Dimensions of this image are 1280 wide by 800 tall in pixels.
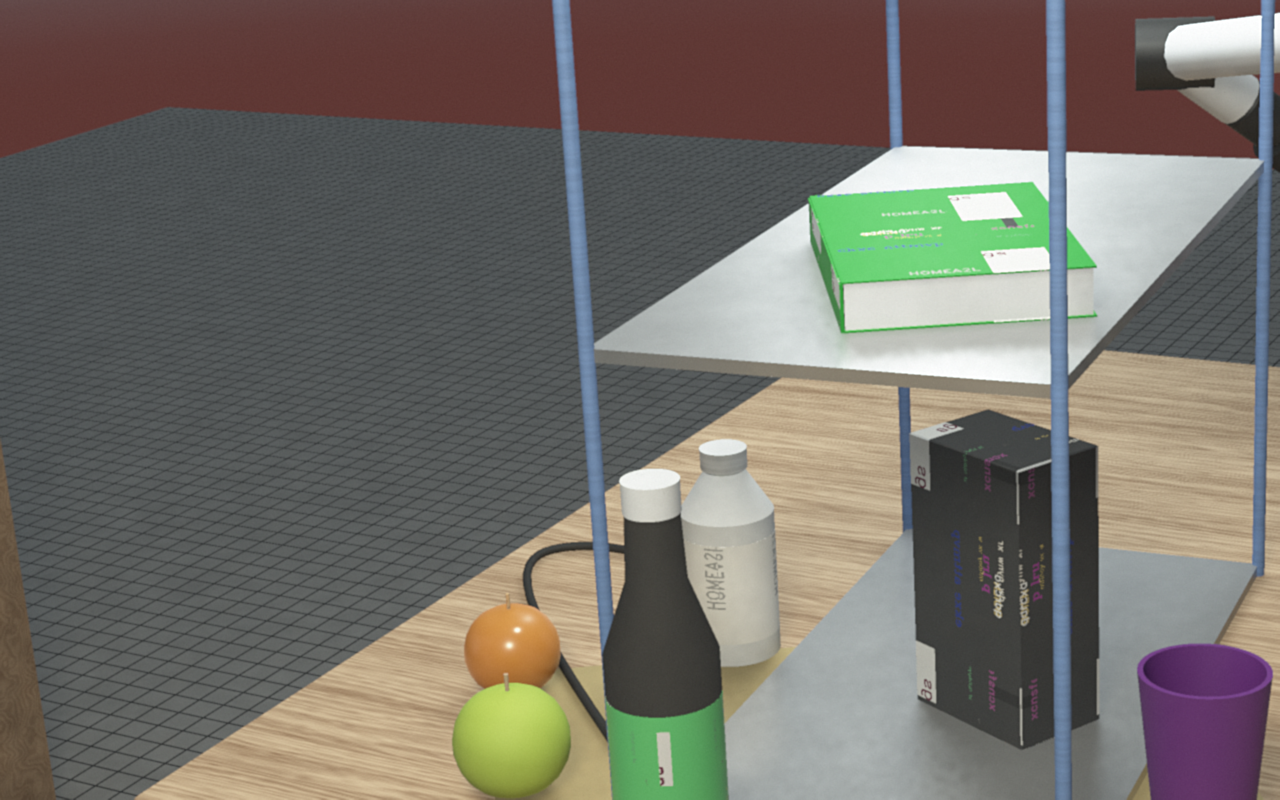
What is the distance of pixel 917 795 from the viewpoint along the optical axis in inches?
52.52

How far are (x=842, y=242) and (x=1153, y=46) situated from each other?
0.652 m

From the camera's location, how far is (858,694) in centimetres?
146.2

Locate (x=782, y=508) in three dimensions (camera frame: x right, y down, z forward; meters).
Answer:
(0.106, 0.081, 1.797)

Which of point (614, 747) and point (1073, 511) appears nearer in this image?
point (614, 747)

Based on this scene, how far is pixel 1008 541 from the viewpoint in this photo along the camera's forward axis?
1.344 metres

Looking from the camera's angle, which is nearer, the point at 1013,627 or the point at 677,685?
the point at 677,685

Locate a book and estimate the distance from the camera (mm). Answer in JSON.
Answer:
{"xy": [942, 257], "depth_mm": 1249}

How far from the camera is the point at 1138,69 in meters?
1.854

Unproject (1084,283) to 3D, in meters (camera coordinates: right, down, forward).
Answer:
(0.225, -0.059, 1.220)

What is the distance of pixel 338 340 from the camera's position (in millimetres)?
4892

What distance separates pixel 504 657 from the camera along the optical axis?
147.7 centimetres

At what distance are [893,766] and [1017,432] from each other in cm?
20.4

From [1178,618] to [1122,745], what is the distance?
0.186 m

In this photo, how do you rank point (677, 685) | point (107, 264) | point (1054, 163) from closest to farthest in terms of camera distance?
point (1054, 163), point (677, 685), point (107, 264)

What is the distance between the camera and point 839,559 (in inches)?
66.70

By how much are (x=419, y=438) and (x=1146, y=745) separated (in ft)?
10.158

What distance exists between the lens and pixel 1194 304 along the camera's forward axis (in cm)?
475.0
